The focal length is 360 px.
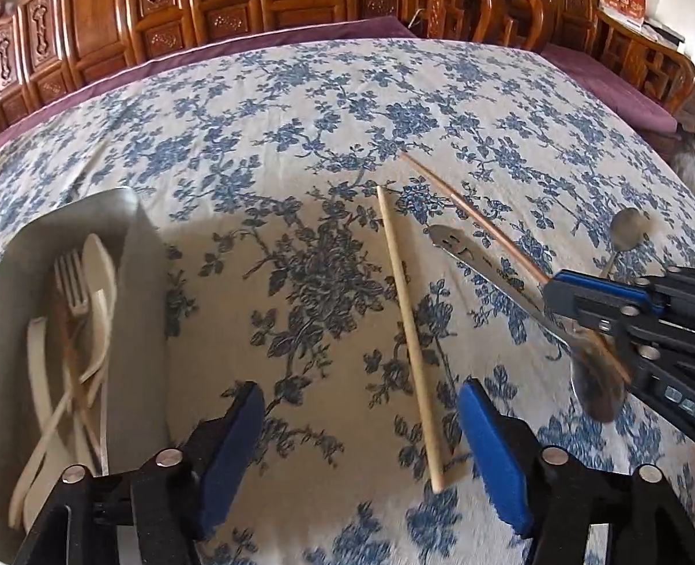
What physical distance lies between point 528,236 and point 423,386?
13.3cm

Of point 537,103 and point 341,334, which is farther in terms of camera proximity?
point 537,103

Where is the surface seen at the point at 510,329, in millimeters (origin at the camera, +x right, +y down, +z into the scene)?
(89, 26, 180)

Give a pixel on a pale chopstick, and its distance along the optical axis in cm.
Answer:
(410, 330), 17.8 cm

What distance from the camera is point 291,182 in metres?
0.251

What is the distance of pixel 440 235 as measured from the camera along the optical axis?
0.712ft

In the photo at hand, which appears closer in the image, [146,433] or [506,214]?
[146,433]

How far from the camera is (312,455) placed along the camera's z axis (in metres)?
0.145

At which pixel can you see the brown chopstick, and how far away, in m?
[470,212], 0.206 m

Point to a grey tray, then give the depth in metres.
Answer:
[145,296], 0.161 metres

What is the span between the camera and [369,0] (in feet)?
2.842

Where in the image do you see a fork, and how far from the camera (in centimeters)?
(72, 279), 19.0 centimeters

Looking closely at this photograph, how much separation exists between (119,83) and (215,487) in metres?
1.113

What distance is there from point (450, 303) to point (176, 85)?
453 millimetres

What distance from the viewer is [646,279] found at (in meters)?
0.128

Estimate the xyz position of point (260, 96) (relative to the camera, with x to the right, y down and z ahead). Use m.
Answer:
(-0.096, -0.205, 0.344)

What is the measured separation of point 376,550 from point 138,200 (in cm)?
20.9

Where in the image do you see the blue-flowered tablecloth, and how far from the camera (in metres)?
(306,123), 0.302 metres

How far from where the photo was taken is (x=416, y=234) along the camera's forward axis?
0.220 metres

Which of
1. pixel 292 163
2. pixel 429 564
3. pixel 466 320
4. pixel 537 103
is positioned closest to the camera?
pixel 429 564

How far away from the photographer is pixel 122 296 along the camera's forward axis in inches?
5.36

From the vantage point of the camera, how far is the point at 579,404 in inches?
5.89
